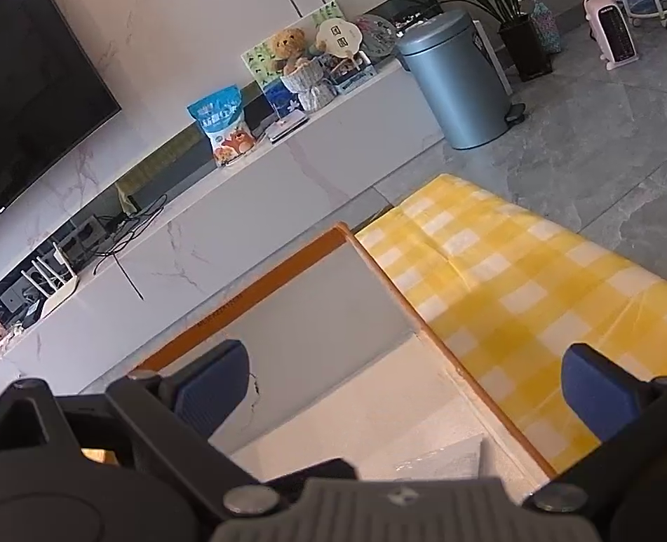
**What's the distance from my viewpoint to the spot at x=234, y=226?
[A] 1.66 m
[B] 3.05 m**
A

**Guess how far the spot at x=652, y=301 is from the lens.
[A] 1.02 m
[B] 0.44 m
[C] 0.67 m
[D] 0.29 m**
D

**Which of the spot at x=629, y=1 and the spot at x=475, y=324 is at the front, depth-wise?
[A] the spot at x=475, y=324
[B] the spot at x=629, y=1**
A

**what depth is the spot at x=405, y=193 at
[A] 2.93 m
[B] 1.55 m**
B

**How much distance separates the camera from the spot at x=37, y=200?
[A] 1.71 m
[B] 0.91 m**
A

